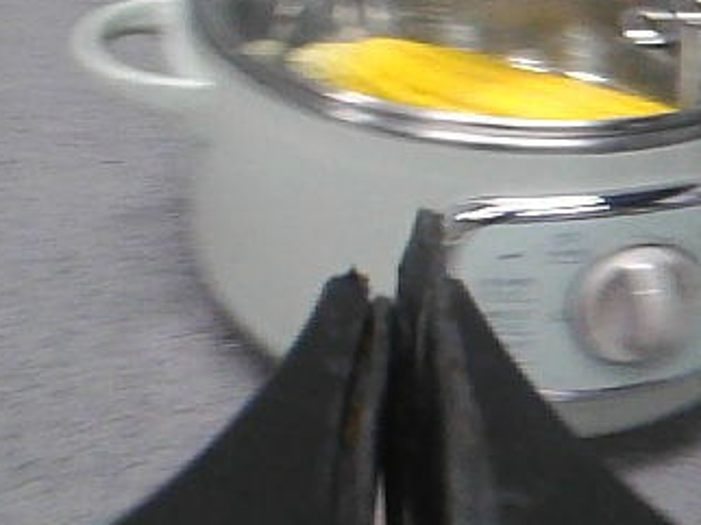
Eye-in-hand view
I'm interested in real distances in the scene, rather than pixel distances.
[INFO] point (142,371) distance from point (371,408): 0.323 m
[INFO] closest between point (142,371) and point (523,212): point (523,212)
[INFO] closer to camera (point (586,177) vs point (482,321)): point (482,321)
[INFO] point (371,408) depth estimate: 0.104 m
[INFO] point (523,212) → point (456,88) length: 0.120 m
